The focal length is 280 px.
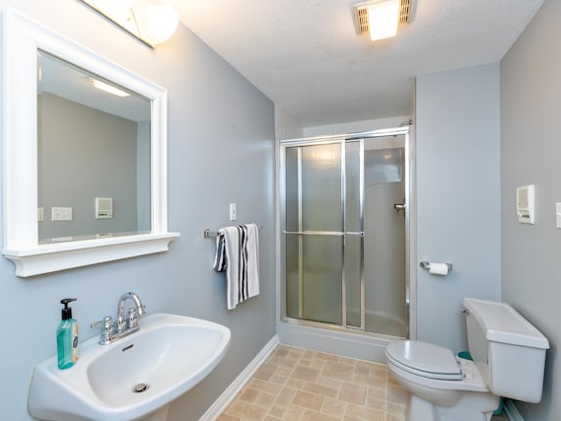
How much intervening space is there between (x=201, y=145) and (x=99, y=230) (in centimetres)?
76

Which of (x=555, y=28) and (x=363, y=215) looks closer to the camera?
(x=555, y=28)

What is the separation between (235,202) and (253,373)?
4.46 feet

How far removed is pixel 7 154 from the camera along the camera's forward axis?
79 centimetres

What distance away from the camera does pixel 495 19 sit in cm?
148

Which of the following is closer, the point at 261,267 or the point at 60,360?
the point at 60,360

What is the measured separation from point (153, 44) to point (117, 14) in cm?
18

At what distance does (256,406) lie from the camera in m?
1.82

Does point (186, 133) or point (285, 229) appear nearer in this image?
point (186, 133)

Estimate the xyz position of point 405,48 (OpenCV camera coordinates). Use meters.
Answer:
(0.77, -1.00, 1.74)

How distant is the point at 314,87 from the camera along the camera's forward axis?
226 cm

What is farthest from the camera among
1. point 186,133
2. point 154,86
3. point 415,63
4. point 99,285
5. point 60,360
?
point 415,63

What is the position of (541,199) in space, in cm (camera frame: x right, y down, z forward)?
(128, -5, 140)

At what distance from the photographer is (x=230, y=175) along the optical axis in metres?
1.91

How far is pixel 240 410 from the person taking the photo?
1.78 m

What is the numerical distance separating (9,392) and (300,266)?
2.25m

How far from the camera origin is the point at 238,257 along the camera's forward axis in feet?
5.80

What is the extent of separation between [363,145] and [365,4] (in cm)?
128

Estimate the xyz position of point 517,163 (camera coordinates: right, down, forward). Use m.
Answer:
(1.39, -0.28, 1.67)

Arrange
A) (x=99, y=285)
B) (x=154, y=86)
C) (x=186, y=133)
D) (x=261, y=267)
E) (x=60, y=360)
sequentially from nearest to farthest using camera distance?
1. (x=60, y=360)
2. (x=99, y=285)
3. (x=154, y=86)
4. (x=186, y=133)
5. (x=261, y=267)

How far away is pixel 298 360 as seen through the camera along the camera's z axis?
2.40 meters

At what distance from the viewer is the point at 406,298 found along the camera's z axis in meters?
2.27

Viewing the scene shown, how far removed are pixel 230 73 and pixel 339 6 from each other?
835mm
